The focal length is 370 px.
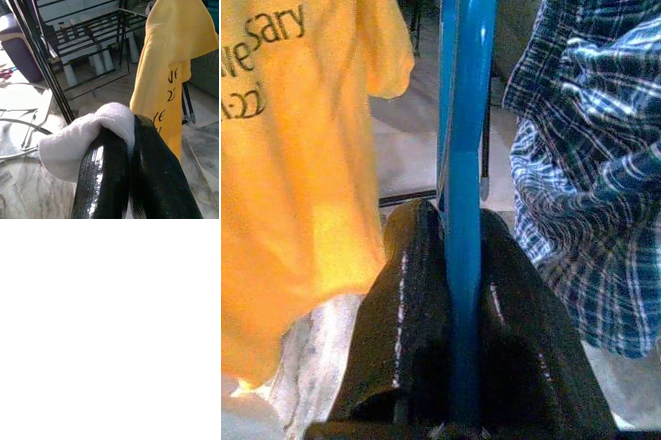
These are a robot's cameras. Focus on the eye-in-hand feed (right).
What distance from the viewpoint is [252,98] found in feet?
1.014

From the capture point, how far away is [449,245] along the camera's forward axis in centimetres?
6.9

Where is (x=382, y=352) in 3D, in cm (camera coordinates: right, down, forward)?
(-0.9, 2.0, 5.6)

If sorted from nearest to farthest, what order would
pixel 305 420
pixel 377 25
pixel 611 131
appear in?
pixel 611 131 < pixel 377 25 < pixel 305 420

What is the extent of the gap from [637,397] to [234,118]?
86.4cm

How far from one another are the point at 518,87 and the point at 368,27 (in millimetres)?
170

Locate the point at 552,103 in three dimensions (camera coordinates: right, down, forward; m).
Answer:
(0.109, -0.116, 0.372)

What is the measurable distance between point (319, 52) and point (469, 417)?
1.135 feet

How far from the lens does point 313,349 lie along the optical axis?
749 millimetres

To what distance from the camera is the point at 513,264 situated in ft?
0.229

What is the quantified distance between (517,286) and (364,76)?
1.203 ft

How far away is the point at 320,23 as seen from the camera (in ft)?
1.055

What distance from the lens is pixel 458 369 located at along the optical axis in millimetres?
66

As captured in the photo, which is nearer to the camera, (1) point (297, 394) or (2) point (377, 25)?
(2) point (377, 25)

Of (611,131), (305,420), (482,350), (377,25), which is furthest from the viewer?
(305,420)

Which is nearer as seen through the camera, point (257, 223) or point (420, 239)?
point (420, 239)

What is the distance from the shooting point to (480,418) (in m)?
0.064

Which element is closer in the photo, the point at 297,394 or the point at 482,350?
the point at 482,350

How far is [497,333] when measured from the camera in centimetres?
6.0

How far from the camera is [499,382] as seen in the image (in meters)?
0.061

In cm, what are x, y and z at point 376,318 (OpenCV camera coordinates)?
(-1.1, 1.6, 6.0)

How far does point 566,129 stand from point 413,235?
1.050 feet

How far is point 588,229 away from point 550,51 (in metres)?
0.173
